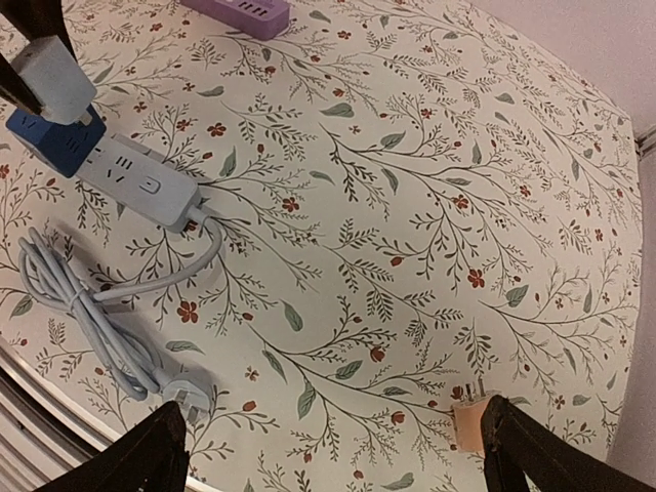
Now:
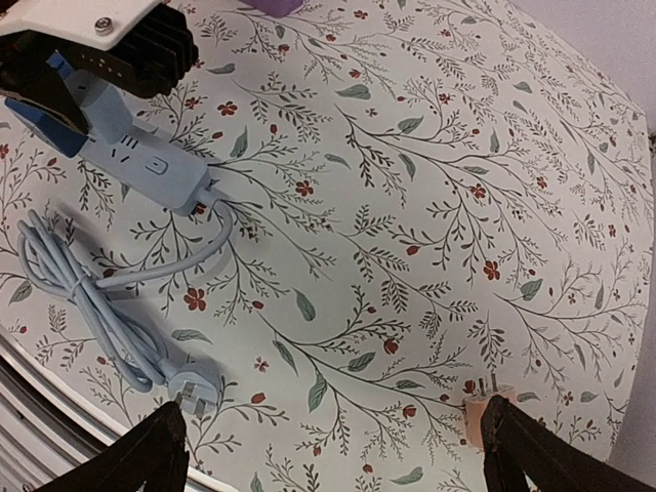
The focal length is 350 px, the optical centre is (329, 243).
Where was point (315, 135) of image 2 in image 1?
[300, 153]
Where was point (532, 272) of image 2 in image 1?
[517, 278]
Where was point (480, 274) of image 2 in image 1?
[464, 282]
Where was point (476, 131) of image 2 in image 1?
[458, 144]
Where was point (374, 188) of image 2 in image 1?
[358, 202]
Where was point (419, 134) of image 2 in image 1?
[402, 149]
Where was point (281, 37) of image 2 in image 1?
[267, 59]
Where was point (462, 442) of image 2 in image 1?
[452, 447]
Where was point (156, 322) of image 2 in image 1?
[151, 334]
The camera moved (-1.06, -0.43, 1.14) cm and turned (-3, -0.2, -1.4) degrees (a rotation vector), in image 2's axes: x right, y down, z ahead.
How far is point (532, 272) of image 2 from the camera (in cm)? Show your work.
Same point in image 1: (517, 278)
Lens distortion: too large to triangulate
Depth by eye ~ 29.7 cm
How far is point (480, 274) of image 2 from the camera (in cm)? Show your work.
Same point in image 1: (464, 282)
Lens distortion: too large to triangulate
Depth by eye ~ 28.8 cm
